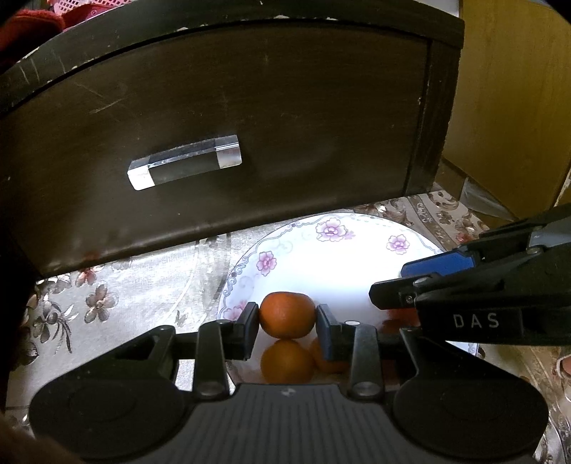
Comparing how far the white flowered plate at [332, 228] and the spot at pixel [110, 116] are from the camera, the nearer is the spot at pixel [110, 116].
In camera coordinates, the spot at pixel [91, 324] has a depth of 0.188 meters.
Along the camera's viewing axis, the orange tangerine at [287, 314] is 0.133 meters out.
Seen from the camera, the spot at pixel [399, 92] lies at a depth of 0.196 meters.
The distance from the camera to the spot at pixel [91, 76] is 0.119 meters.
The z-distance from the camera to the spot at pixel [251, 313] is 0.128 meters.
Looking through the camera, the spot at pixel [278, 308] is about 0.135 meters away.
